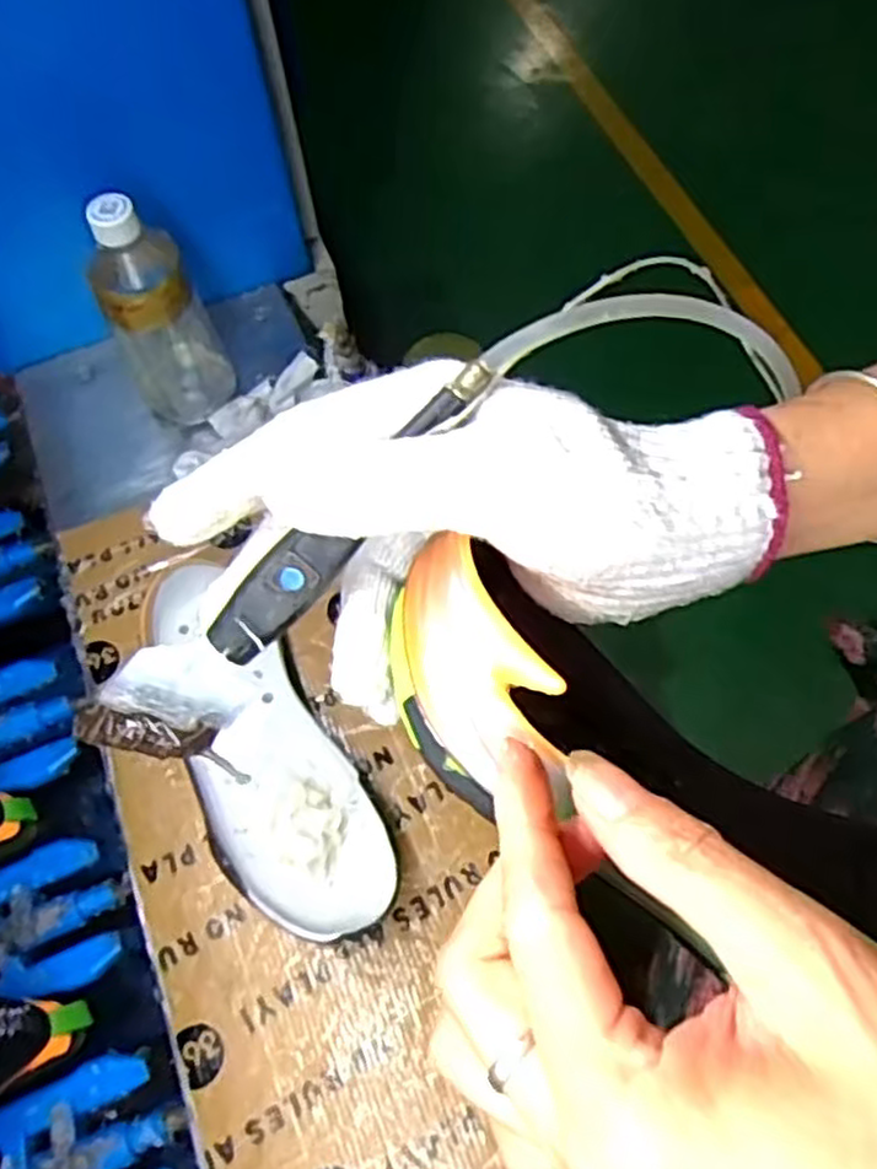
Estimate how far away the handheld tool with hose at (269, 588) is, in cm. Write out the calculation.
Edge pixels: (84, 744), (495, 376)
Real size: about 16.1 cm
Size in the image = sqrt((495 - 84)^2 + (744 - 376)^2) = 552 px
Focal length: about 880 px
Depth = focal length * real size / size in the image = 880 * 16.1 / 552 = 25.7 cm
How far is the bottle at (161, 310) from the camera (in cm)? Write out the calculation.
Edge pixels: (99, 194), (205, 422)
Real size: about 18.4 cm
Size in the image = sqrt((205 - 99)^2 + (422 - 194)^2) = 251 px
Depth = focal length * real size / size in the image = 880 * 18.4 / 251 = 64.5 cm
